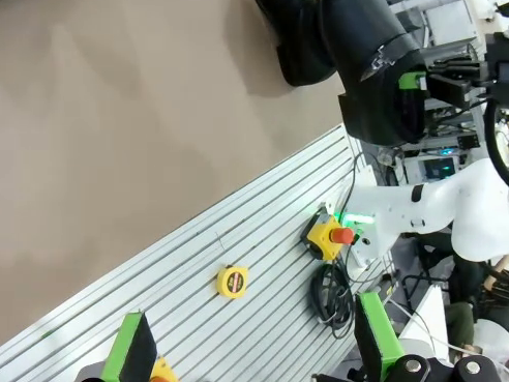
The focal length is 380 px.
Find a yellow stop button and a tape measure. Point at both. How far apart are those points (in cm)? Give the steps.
Yellow stop button: at (326, 235), depth: about 80.7 cm
Tape measure: at (231, 280), depth: about 68.9 cm
Gap in the image plane: about 21.4 cm
Depth gap = 80.7 - 68.9 = 11.8 cm
Distance = sqrt(gap in the image plane^2 + depth gap^2) = sqrt(21.4^2 + 11.8^2) = 24.4 cm
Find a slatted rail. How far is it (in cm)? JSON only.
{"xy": [225, 314], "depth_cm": 70.3}
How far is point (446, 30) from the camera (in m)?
3.274
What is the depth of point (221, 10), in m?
0.526
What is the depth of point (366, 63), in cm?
39.3
